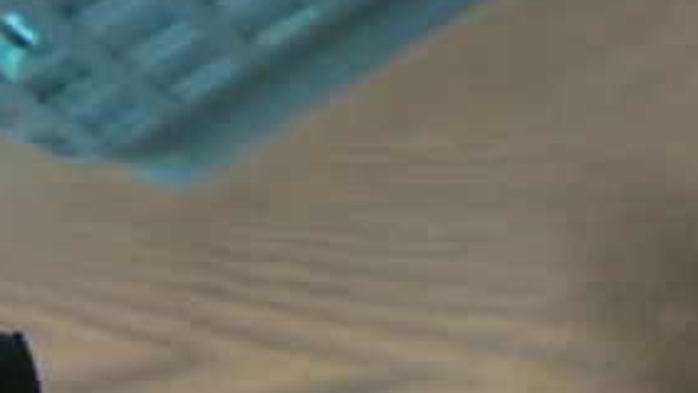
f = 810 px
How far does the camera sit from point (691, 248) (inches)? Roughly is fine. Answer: 9 in.
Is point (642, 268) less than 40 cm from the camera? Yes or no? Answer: Yes.
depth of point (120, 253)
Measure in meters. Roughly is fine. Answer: 0.36 m.
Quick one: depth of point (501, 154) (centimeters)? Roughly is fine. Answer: 28 cm.
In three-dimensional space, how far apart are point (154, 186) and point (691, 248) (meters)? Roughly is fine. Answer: 0.24 m.
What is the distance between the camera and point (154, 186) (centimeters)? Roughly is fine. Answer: 37 cm.
